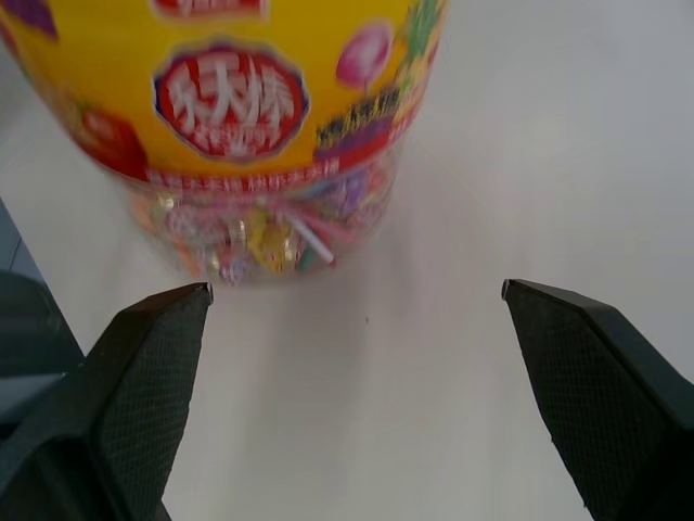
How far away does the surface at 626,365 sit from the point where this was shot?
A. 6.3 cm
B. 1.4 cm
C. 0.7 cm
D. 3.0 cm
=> A. 6.3 cm
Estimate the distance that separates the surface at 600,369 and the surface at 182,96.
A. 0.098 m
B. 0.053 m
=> A. 0.098 m
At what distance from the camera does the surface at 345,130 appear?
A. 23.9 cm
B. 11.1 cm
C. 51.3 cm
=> B. 11.1 cm
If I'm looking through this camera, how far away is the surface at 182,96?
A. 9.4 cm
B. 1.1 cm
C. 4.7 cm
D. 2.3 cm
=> A. 9.4 cm
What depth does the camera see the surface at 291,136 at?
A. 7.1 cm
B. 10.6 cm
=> B. 10.6 cm
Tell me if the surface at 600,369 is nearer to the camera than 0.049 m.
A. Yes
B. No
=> B. No
